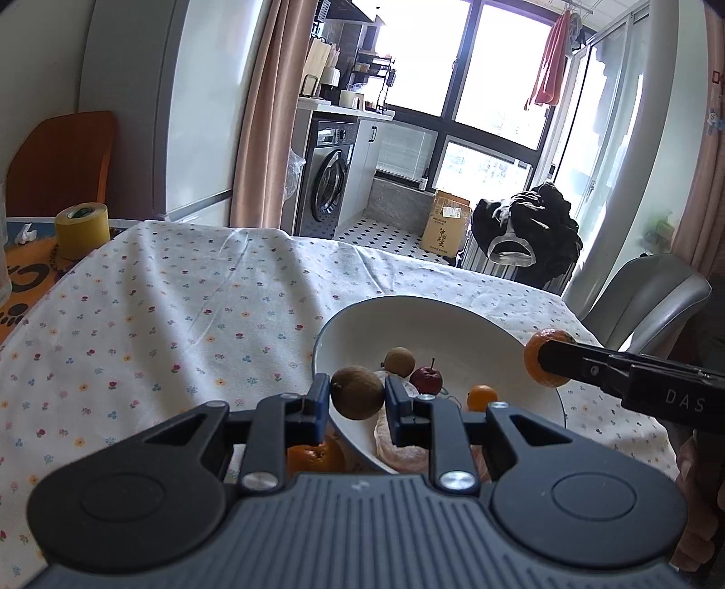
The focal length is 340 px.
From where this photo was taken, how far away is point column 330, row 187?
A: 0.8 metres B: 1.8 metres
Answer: B: 1.8 metres
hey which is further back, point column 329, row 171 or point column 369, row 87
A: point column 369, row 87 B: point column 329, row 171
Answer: A: point column 369, row 87
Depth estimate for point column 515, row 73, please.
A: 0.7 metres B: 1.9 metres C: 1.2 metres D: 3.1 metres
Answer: B: 1.9 metres
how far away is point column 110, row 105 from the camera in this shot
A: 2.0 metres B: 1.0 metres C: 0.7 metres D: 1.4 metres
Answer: C: 0.7 metres
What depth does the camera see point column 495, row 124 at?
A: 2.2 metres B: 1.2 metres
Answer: A: 2.2 metres
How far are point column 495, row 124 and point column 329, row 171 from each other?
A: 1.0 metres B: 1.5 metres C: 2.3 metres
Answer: B: 1.5 metres
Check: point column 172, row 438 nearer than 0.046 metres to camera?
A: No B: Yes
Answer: A: No
